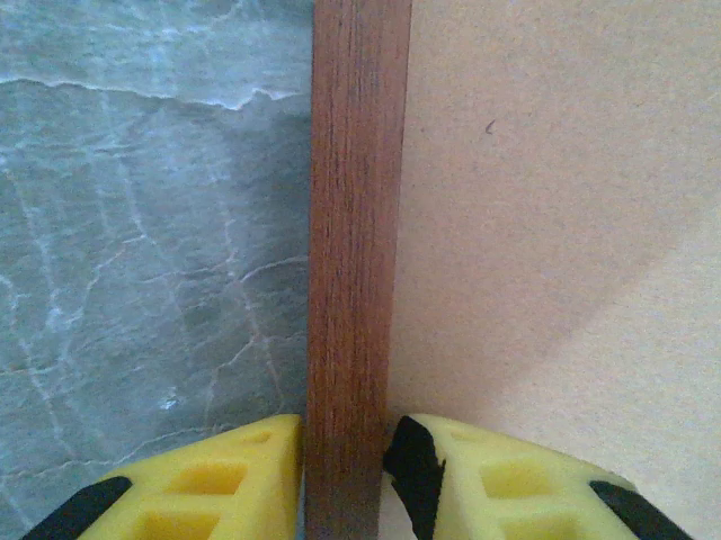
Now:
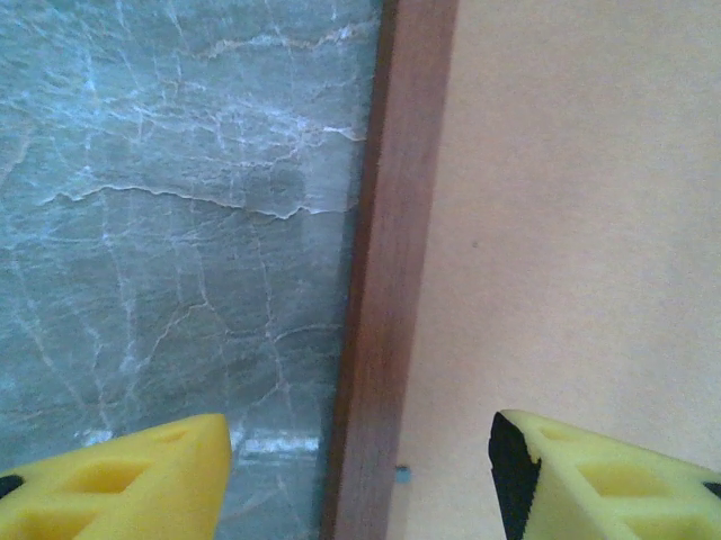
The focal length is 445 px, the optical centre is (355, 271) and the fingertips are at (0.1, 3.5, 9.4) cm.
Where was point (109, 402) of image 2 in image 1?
[41, 367]
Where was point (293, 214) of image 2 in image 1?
[247, 102]
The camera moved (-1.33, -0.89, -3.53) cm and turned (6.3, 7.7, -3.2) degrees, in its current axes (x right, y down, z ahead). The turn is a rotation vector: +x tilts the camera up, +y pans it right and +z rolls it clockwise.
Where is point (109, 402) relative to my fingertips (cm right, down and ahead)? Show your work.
In image 1: (41, 367)
Lens distortion: small
Corrected for the turn = (41, 367) rotated by (-6.3, -7.7, 3.2) degrees = (-78, 412)
Disparity in x = -78 − 109 = -187 px
Pixels from centre = -78 − 355 = -433 px
Depth = (focal length × move right − pixels from centre × move ahead) / disparity = (445 × (-1.33) − (-433) × (-3.53)) / (-187) = (-591.85 − 1528.49) / (-187) = -2120.34 / (-187) = 11.3 cm
Right of the camera = (x − centre x) × depth / focal length = (109 − 355) × 11.3 / 445 = -6.2 cm
Down from the camera = (y − centre y) × depth / focal length = (402 − 271) × 11.3 / 445 = 3.3 cm
From the fingertips = (right, down, depth) − fingertips = (-6.2, 3.3, 11.3) − (0.1, 3.5, 9.4) = (-6.3, -0.2, 1.9) cm
Between the fingers? no
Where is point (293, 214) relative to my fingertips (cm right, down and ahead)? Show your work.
In image 1: (247, 102)
Lens distortion: small
Corrected for the turn = (247, 102) rotated by (-6.3, -7.7, 3.2) degrees = (195, 143)
Disparity in x = 195 − 293 = -98 px
Pixels from centre = 195 − 355 = -160 px
Depth = (focal length × move right − pixels from centre × move ahead) / disparity = (445 × (-1.33) − (-160) × (-3.53)) / (-98) = (-591.85 − 564.8) / (-98) = -1156.65 / (-98) = 11.8 cm
Right of the camera = (x − centre x) × depth / focal length = (293 − 355) × 11.8 / 445 = -1.6 cm
Down from the camera = (y − centre y) × depth / focal length = (214 − 271) × 11.8 / 445 = -1.5 cm
From the fingertips = (right, down, depth) − fingertips = (-1.6, -1.5, 11.8) − (0.1, 3.5, 9.4) = (-1.7, -5.0, 2.4) cm
Between the fingers? no
